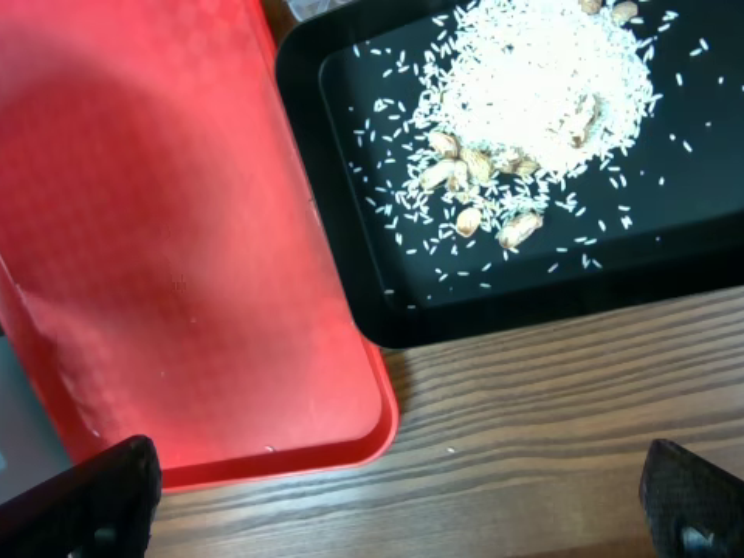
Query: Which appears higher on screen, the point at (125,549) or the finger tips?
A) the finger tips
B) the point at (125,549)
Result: A) the finger tips
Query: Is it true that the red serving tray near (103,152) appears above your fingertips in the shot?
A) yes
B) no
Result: A) yes
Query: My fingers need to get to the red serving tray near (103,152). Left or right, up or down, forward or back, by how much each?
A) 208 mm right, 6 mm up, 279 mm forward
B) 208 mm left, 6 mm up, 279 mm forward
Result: B) 208 mm left, 6 mm up, 279 mm forward
